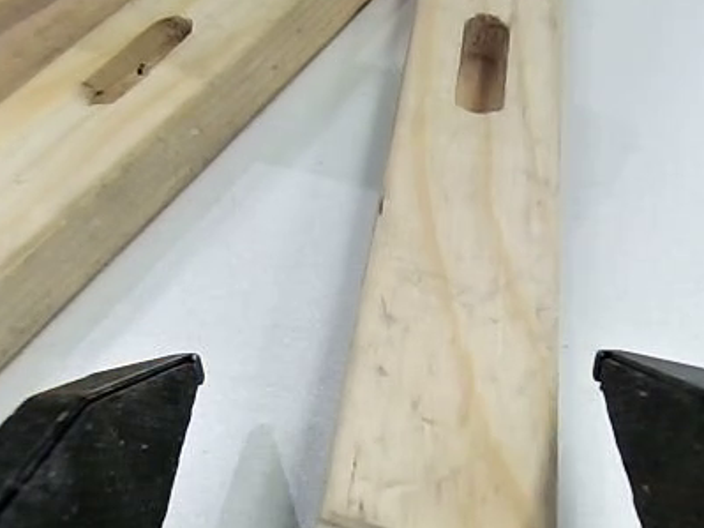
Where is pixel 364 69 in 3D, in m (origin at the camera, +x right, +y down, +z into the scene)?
(0.004, -0.060, 0.179)

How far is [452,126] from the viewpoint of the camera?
4.90 inches

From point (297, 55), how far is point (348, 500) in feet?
0.450

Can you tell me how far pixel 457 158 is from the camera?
11.9 cm

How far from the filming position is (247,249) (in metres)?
0.144

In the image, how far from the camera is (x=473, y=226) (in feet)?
0.355

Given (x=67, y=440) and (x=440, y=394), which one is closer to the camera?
(x=67, y=440)

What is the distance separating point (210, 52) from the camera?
0.502 ft

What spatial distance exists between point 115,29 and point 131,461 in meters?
0.125

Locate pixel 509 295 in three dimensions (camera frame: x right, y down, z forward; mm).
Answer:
(30, 6, 100)

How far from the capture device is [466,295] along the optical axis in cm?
9.9

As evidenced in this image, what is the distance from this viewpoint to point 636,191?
0.478 feet

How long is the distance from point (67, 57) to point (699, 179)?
6.74 inches

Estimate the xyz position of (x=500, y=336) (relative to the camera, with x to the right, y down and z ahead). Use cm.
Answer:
(2.7, 1.3, 9.4)

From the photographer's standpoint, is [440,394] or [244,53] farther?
[244,53]

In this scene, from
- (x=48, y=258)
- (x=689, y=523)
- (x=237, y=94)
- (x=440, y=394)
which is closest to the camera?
(x=689, y=523)

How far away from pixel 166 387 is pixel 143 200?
0.227 ft

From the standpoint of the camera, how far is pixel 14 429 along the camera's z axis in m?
0.066

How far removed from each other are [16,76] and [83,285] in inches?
2.81

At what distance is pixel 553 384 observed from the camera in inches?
3.51

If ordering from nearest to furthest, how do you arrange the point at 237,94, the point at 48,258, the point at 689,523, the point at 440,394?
1. the point at 689,523
2. the point at 440,394
3. the point at 48,258
4. the point at 237,94

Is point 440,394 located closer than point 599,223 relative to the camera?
Yes

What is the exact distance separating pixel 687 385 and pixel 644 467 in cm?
1.5
